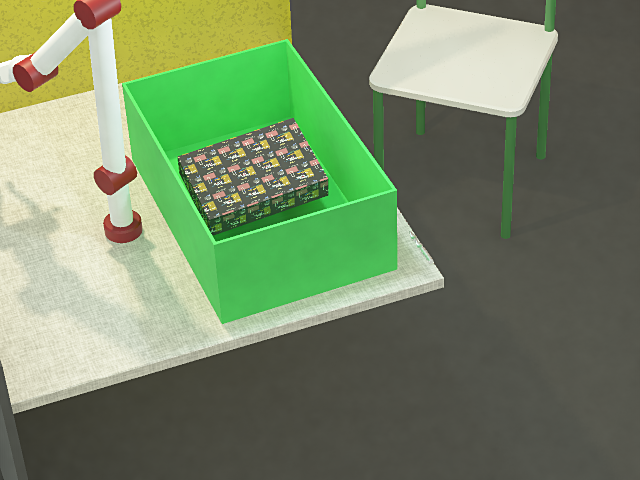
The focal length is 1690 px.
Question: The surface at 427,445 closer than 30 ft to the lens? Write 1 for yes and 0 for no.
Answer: 1

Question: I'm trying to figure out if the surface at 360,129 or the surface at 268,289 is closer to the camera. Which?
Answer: The surface at 268,289.

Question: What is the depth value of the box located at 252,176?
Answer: 12.0 ft.

